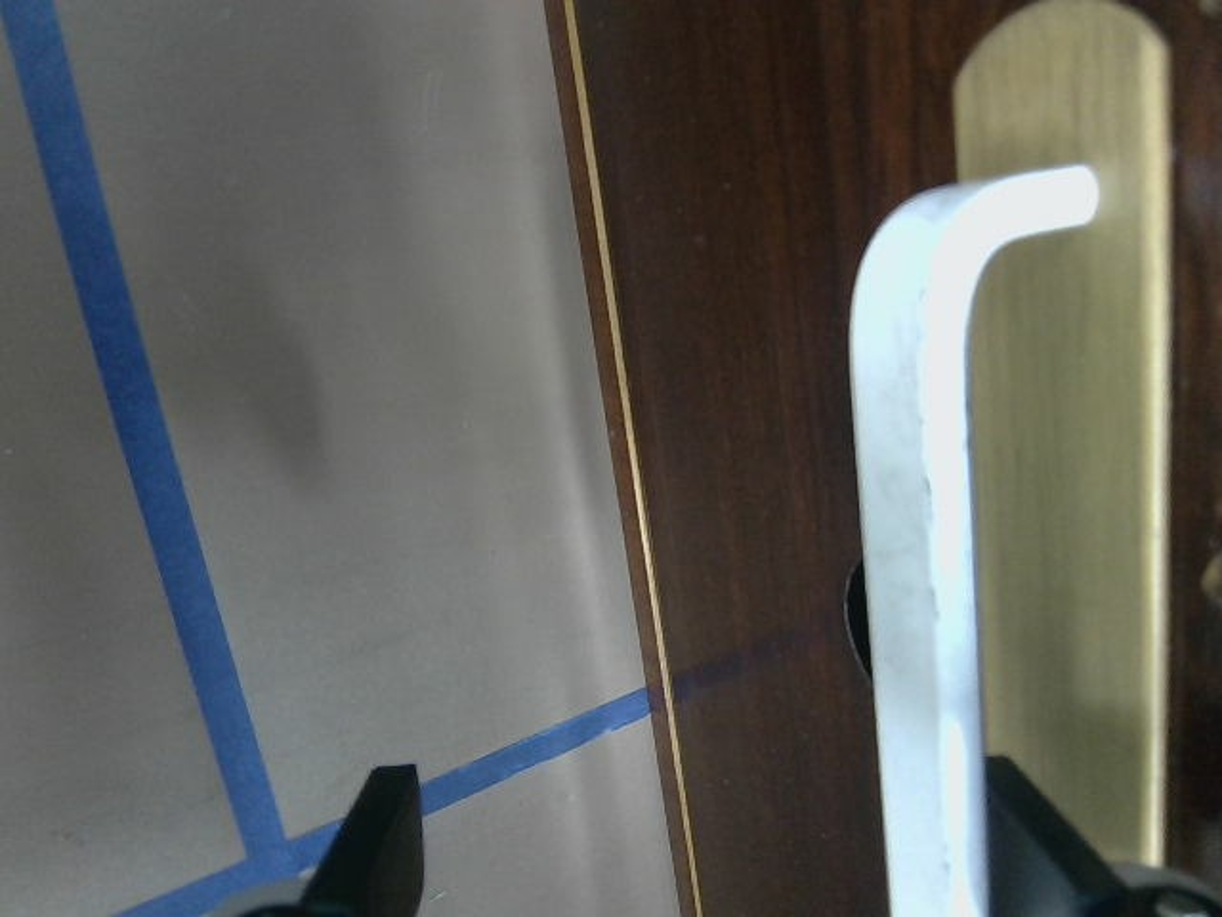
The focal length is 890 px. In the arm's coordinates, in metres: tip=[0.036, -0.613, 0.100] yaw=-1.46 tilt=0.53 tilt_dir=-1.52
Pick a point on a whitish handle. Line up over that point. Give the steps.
Whitish handle: at (925, 572)
Spot straight below the gripper: (471, 622)
Offset right in the picture ≈ 0.004 m
Offset up in the picture ≈ 0.049 m
Picture right, in the arm's axes = (cos(yaw), sin(yaw)) = (cos(-1.46), sin(-1.46)) = (0.111, -0.994)
Picture up, in the arm's axes = (-sin(yaw), cos(yaw)) = (0.994, 0.111)
Move = offset right × picture right + offset up × picture up = 0.004 × (0.111, -0.994) + 0.049 × (0.994, 0.111) = (0.049, 0.001) m
Goal = tip + move = (0.036, -0.613) + (0.049, 0.001) = (0.085, -0.612) m
Length of the move = √(0.049² + 0.001²) = 0.049 m
Already lined up (within 0.02 m)? 0.049 ≥ 0.02, so no
